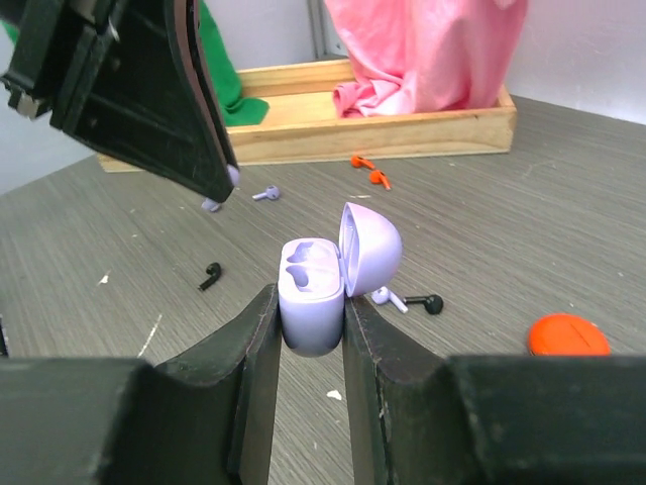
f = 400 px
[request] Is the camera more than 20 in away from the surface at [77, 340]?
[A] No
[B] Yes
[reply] A
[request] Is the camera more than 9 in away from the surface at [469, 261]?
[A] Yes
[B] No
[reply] A
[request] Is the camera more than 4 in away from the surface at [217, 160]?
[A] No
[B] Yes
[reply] B
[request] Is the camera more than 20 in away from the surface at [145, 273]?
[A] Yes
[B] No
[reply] B
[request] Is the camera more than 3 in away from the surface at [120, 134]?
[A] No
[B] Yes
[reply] B
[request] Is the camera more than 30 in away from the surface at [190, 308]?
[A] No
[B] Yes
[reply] A
